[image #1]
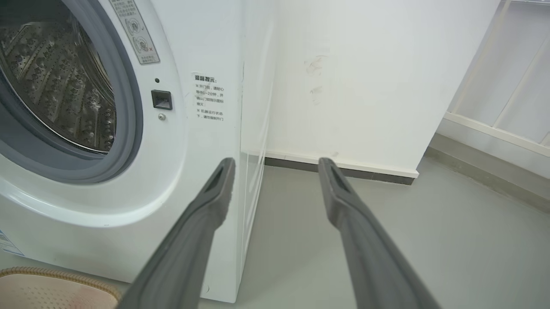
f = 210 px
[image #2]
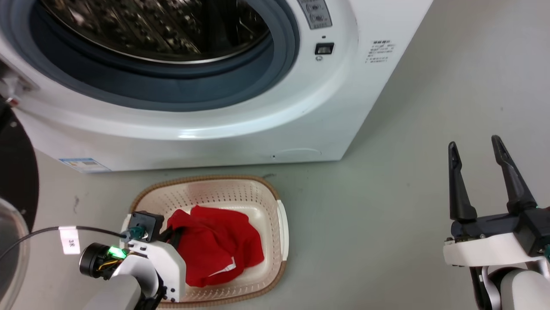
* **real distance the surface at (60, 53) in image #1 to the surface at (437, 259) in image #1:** 1243 millimeters
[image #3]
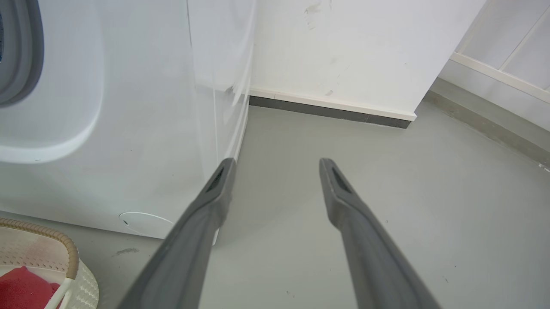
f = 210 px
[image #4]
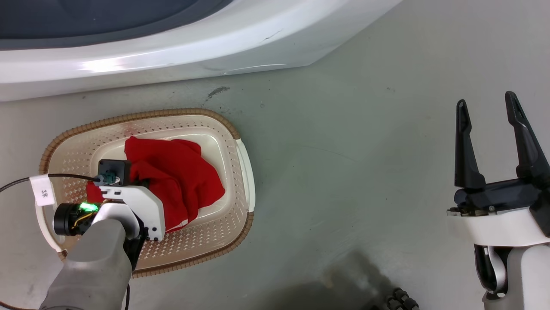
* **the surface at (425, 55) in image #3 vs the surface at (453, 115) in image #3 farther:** the surface at (453, 115) in image #3
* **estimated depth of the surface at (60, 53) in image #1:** 533 millimeters
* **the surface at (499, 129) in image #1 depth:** 1103 millimeters
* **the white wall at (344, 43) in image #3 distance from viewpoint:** 700 millimeters
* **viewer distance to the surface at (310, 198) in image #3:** 591 millimeters
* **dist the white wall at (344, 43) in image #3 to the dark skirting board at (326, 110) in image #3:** 260 millimeters
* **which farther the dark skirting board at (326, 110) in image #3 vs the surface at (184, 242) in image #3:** the dark skirting board at (326, 110) in image #3
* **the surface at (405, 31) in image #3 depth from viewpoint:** 664 millimeters
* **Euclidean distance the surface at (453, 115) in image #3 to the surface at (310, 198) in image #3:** 1019 millimeters
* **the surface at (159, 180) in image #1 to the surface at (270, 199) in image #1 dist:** 539 millimeters
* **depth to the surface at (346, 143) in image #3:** 786 millimeters
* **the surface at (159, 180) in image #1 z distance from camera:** 314 millimeters
